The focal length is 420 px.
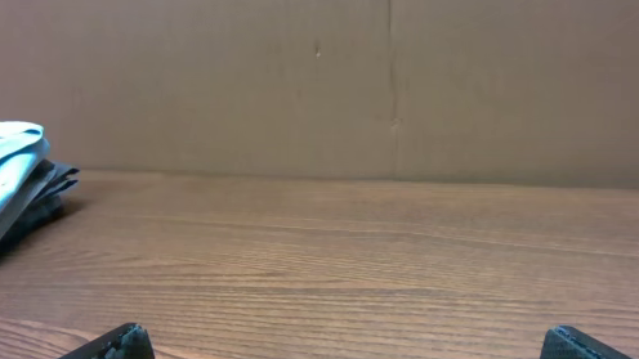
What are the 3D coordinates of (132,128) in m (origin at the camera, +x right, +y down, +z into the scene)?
(-0.330, -0.091, 0.762)

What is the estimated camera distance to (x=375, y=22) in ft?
1.769

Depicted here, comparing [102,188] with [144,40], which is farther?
[102,188]

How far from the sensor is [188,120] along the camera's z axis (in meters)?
0.711

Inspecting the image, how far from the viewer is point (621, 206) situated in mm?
495

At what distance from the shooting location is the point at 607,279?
0.374m

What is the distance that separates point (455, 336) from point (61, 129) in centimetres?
81.2

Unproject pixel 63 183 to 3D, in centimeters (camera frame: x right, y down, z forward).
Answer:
(-37.6, 0.6, 63.9)

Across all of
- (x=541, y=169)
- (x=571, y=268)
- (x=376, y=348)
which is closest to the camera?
(x=376, y=348)

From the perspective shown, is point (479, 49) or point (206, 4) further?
point (206, 4)

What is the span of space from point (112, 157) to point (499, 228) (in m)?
0.698

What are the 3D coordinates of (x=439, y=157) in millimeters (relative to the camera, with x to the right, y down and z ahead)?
(177, -32, 604)

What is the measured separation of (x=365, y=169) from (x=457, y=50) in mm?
219

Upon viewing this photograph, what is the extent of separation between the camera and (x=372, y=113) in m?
0.602

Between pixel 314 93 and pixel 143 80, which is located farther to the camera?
pixel 143 80

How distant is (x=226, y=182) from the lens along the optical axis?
2.334ft

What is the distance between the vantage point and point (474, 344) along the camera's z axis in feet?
1.065

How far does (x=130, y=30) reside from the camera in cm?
66.4

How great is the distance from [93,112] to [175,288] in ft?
1.570

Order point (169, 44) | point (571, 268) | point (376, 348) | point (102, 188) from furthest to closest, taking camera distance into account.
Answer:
point (102, 188), point (169, 44), point (571, 268), point (376, 348)

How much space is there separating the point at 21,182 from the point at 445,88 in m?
0.563

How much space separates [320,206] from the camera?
1.932ft

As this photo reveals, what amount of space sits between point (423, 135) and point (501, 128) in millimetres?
107
